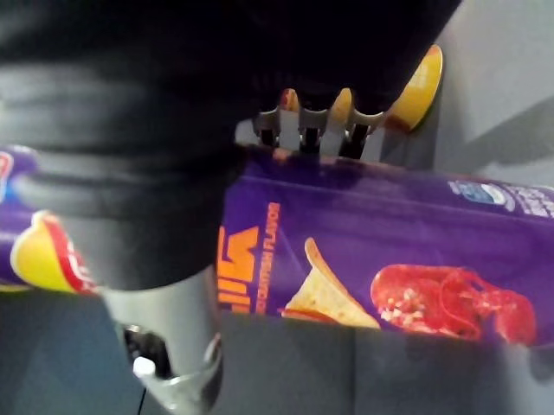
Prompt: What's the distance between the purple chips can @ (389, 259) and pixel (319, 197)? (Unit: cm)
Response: Approx. 2.9 centimeters

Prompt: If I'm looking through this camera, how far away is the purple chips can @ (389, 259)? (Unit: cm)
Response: Approx. 8.1 centimeters

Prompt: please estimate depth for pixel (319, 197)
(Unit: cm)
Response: Approx. 8.2 centimeters

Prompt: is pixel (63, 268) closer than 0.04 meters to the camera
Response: Nope

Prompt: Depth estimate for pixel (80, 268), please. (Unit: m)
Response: Approx. 0.083 meters

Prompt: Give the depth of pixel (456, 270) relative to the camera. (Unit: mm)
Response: Approx. 81 millimeters

